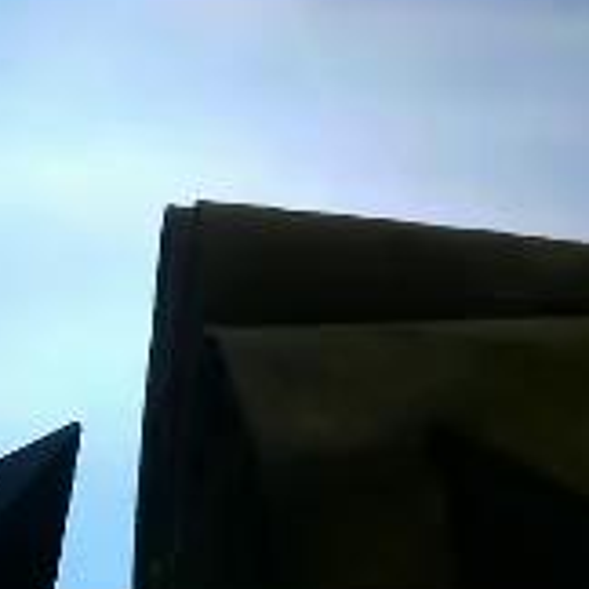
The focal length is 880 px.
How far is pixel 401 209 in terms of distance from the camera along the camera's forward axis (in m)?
0.24

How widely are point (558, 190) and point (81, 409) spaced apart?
144 millimetres

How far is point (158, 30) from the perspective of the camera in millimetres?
236

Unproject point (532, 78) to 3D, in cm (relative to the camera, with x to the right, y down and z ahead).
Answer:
(6.7, -6.1, 25.3)

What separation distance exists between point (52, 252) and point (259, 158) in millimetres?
61

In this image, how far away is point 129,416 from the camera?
22.4 centimetres

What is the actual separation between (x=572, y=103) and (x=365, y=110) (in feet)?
0.20

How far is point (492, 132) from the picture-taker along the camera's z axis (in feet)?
0.82

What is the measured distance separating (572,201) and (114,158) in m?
0.13

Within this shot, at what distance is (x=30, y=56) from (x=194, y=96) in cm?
4.5

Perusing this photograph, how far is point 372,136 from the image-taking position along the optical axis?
0.24m

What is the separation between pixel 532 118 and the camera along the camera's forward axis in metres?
0.25

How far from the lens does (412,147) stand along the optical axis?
0.24 meters

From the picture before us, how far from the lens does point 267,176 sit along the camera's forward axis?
0.777 ft

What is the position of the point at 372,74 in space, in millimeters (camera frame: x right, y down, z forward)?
(22, -61, 245)

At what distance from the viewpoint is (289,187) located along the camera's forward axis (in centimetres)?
23.8

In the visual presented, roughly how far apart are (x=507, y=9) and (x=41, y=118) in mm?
134

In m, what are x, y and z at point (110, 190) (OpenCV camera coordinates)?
(-0.049, -0.028, 0.230)
